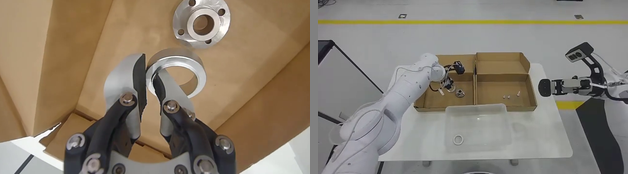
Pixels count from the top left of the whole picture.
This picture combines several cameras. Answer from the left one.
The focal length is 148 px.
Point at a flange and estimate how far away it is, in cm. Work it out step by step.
Position in the image: (179, 16)
Opposite edges: (178, 5), (225, 33)
Span in pixels = √((225 - 178)² + (33 - 5)²) = 55 px
Actual span ≈ 5.5 cm
Distance = focal length × actual span / span in pixels = 148 × 5.5 / 55 = 14.8 cm
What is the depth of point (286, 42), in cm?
14.7
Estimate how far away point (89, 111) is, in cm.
23.6
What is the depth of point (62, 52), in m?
0.143
